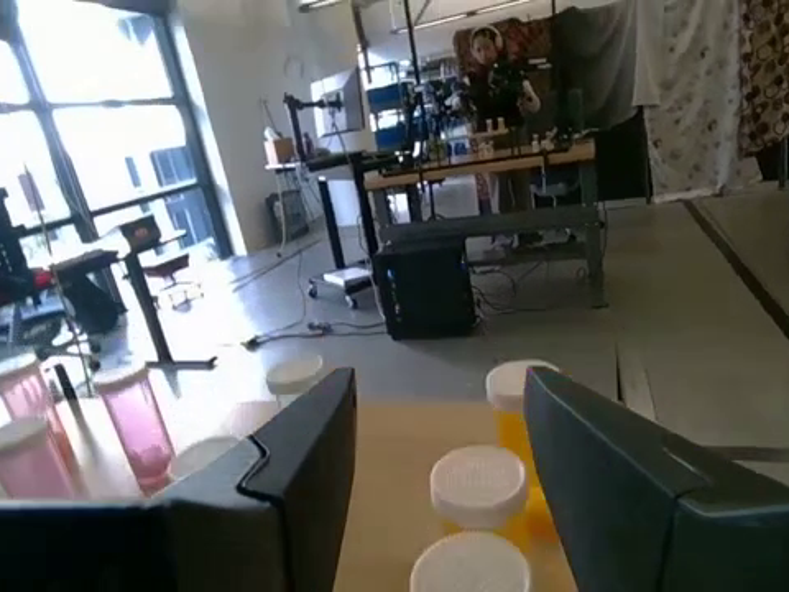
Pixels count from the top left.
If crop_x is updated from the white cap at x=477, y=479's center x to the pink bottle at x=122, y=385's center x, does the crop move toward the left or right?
Left.
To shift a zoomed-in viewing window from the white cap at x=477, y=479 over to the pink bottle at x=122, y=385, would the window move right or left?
Left.
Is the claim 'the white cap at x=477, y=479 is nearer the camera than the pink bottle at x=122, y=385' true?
Yes.
